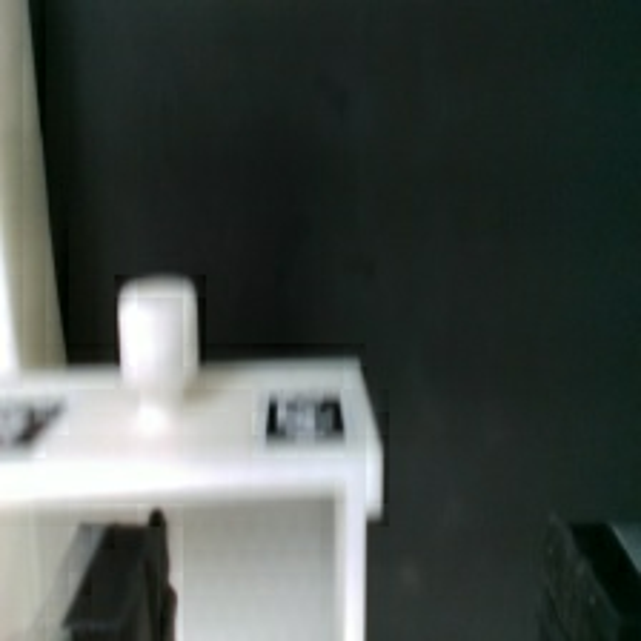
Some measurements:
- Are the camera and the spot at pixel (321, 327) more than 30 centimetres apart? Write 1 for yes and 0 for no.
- 0
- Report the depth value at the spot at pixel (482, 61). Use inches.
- About 6.9 inches.
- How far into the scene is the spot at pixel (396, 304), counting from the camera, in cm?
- About 18.9 centimetres.
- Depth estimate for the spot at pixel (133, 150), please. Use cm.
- About 17.3 centimetres.
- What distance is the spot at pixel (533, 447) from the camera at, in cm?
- About 20.4 centimetres.
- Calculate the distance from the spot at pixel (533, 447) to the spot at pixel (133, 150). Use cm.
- About 18.3 centimetres.
